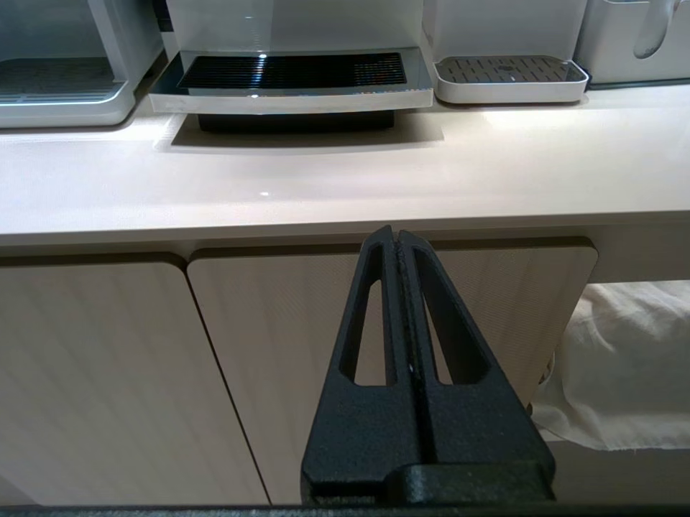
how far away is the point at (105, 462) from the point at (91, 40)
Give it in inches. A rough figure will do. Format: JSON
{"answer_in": 24}

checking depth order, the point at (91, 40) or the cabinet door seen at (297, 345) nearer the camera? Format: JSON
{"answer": "cabinet door seen at (297, 345)"}

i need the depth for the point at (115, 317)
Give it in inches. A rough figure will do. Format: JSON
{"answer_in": 20}

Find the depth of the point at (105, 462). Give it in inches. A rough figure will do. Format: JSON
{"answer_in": 29}

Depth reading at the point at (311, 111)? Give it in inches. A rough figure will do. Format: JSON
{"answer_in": 19}

